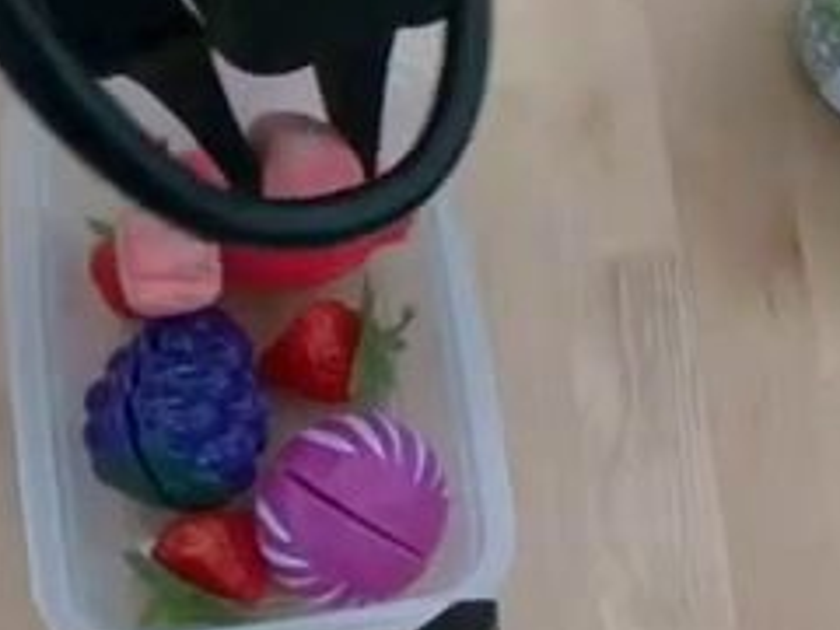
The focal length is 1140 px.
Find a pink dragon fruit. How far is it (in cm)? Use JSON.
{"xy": [351, 509], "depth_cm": 30.4}
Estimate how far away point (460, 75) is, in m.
0.19
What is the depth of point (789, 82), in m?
0.44
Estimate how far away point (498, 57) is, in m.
0.41
